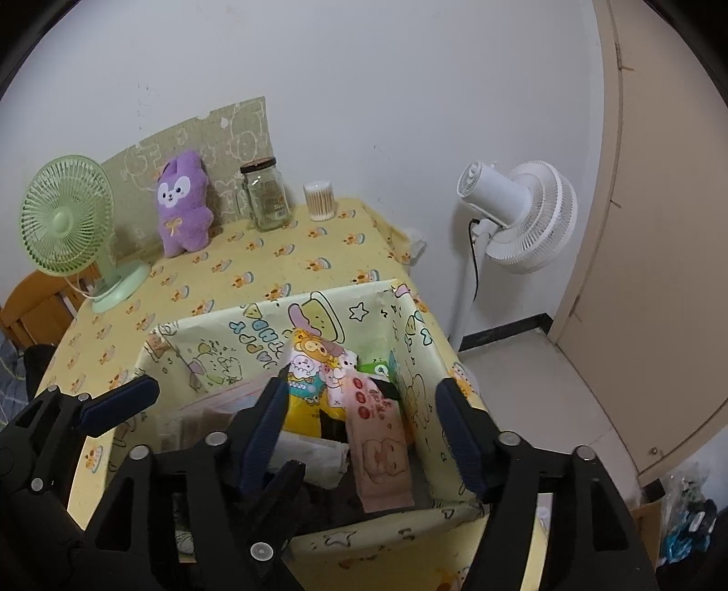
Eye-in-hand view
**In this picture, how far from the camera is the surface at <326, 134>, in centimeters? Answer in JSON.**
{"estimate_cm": 52.1}

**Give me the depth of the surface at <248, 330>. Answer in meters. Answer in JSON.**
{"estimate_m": 0.184}

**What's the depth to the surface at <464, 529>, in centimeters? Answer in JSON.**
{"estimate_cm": 7.7}

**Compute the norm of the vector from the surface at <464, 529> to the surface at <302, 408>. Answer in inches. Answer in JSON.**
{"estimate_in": 4.0}

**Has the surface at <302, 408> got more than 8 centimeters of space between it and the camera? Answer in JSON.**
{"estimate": true}

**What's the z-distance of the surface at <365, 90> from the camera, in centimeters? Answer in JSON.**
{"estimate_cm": 46.8}

